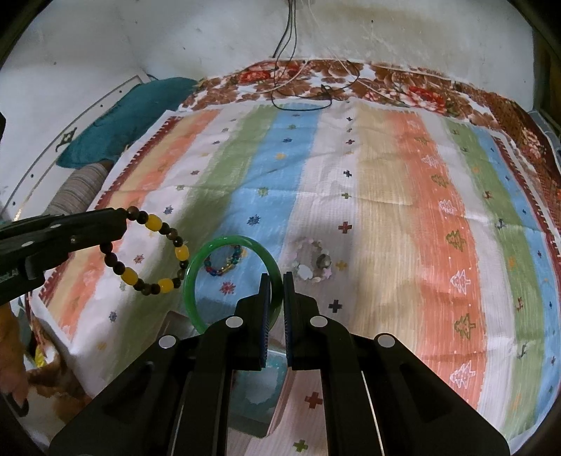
- the point at 394,334 or the point at 209,329 farther away: The point at 394,334.
- depth of the point at 149,243: 34 centimeters.
- distance from the teal pillow at 130,116 to the teal-lined box at 252,396: 94 centimeters.
- distance from the point at 293,101 to the point at 209,329: 69 centimeters.
